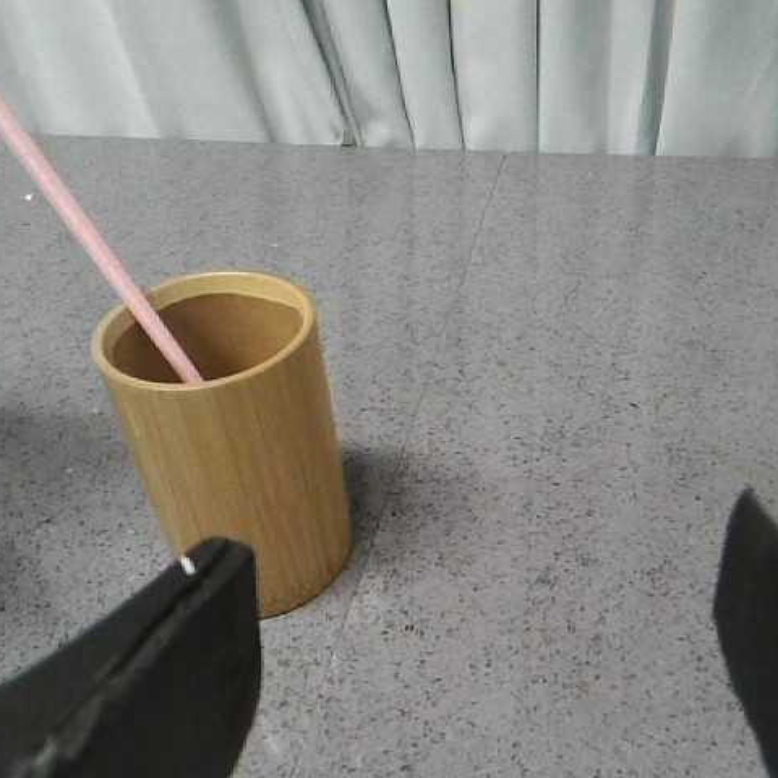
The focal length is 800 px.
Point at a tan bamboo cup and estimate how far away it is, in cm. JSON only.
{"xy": [235, 453], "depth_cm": 29.8}
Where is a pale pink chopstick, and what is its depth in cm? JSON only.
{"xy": [15, 136], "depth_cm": 28.7}
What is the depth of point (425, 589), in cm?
36.2
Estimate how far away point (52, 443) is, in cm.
44.9
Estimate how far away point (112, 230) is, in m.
0.656
